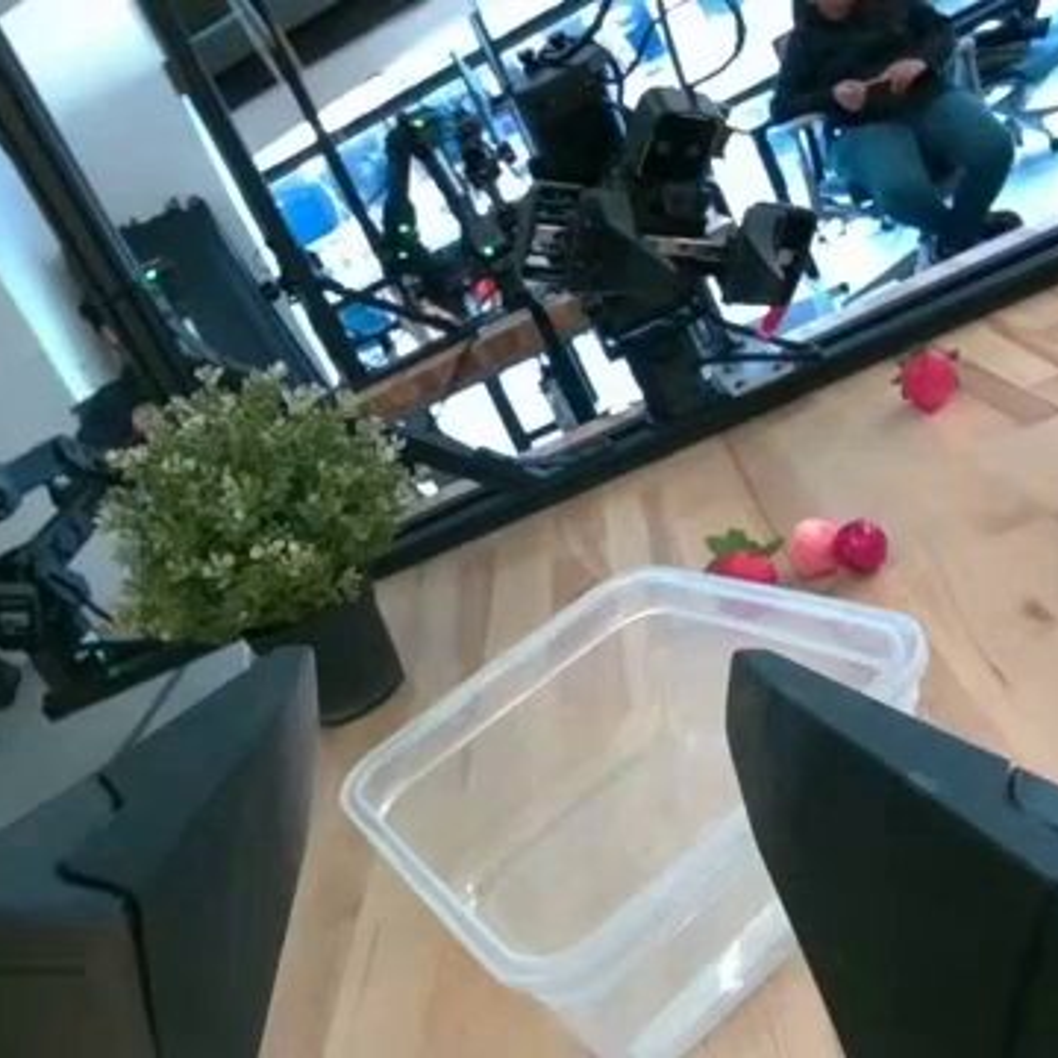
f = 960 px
[request] Does the plant measure more than 70 millimetres in width? Return a boolean.
[reply] true
[request] in the photo, does the plant have to go down or up to get to the box at column 624, row 777?
[reply] down
[request] To get to the plant in this view, which way must the box at column 624, row 777 slide, left or right?
[reply] left
